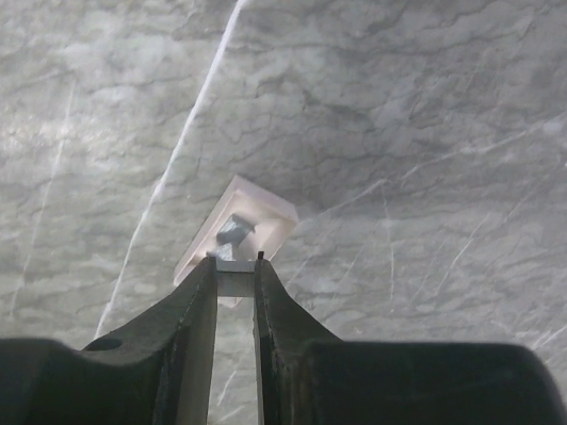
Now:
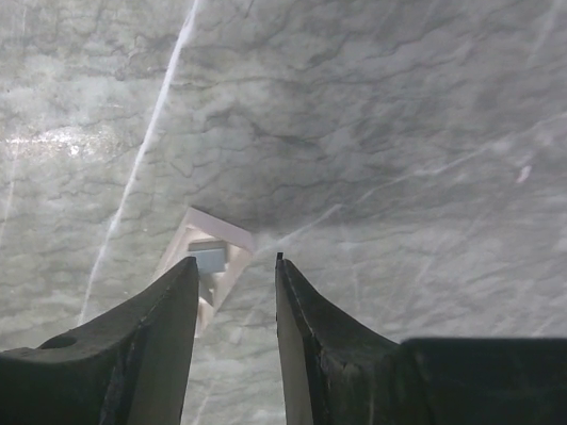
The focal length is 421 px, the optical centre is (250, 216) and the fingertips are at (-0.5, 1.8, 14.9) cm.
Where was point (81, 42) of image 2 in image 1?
out of view
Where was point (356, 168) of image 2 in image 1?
[404, 143]
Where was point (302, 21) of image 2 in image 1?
out of view
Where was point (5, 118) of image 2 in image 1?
[60, 75]
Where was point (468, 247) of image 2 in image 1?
[508, 230]
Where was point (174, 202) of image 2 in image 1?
[219, 169]
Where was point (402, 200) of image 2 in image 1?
[446, 178]
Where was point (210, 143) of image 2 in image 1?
[261, 109]
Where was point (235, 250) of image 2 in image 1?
[276, 221]
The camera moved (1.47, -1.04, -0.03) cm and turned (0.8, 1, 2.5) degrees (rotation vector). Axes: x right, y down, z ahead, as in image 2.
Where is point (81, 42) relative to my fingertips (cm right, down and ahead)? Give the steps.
Match in image 1: out of view, so can't triangulate
Estimated depth ≈ 13.8 cm
Right of the camera = (x - centre x) · depth / focal length = (81 - 250) · 13.8 / 421 = -5.5 cm
Down from the camera = (y - centre y) · depth / focal length = (42 - 216) · 13.8 / 421 = -5.7 cm
Offset = (right, down, depth) - fingertips = (-5.5, -5.7, 13.8) - (-0.5, 1.8, 14.9) = (-5.0, -7.5, -1.1) cm
Would the fingertips close on that exact spot? no
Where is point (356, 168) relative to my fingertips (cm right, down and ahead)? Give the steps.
Match in image 1: (404, 143)
Lens distortion: small
With the camera's turn undone = (404, 143) rotated by (-0.8, -1, -2.5) degrees = (392, 143)
Disparity in x = 392 - 356 = 36 px
Pixels from centre = 392 - 250 = 142 px
Depth = (focal length · move right - pixels from centre · move ahead) / disparity = (421 · 1.47 - 142 · (-0.03)) / 36 = (618.87 - (-4.26)) / 36 = 623.13 / 36 = 17.3 cm
Right of the camera = (x - centre x) · depth / focal length = (356 - 250) · 17.3 / 421 = 4.4 cm
Down from the camera = (y - centre y) · depth / focal length = (168 - 216) · 17.3 / 421 = -2.0 cm
Offset = (right, down, depth) - fingertips = (4.4, -2.0, 17.3) - (-0.5, 1.8, 14.9) = (4.9, -3.8, 2.4) cm
Would the fingertips close on that exact spot? no
